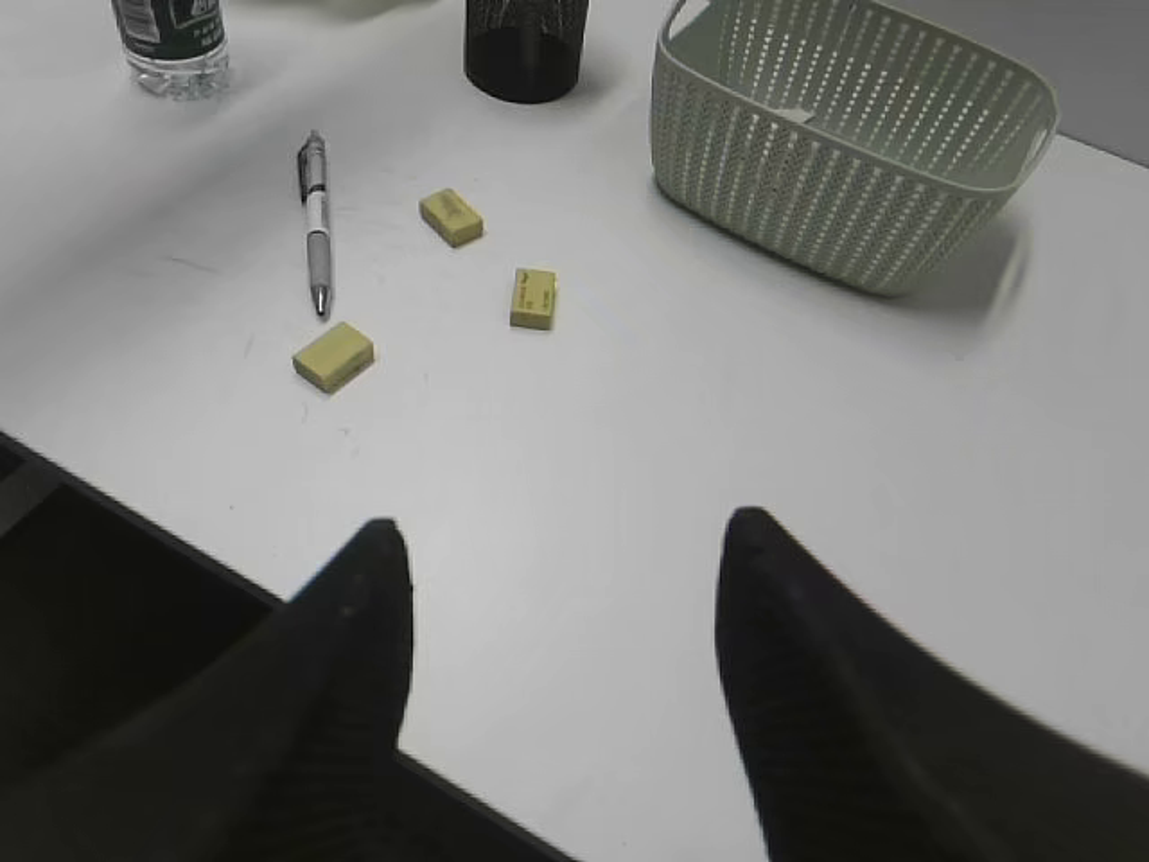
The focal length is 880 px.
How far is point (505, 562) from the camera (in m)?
0.370
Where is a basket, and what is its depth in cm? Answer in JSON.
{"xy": [887, 94], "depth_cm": 54.1}
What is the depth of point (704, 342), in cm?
46.0
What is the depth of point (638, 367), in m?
0.444
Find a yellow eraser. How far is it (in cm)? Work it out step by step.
Position in the image: (342, 351)
Endpoints: (307, 378), (363, 336)
Span in pixels = sqrt((363 - 307)^2 + (378 - 336)^2) = 70 px
Physical span ≈ 3.3 cm
Depth = focal length * physical span / span in pixels = 880 * 3.3 / 70 = 41.5 cm
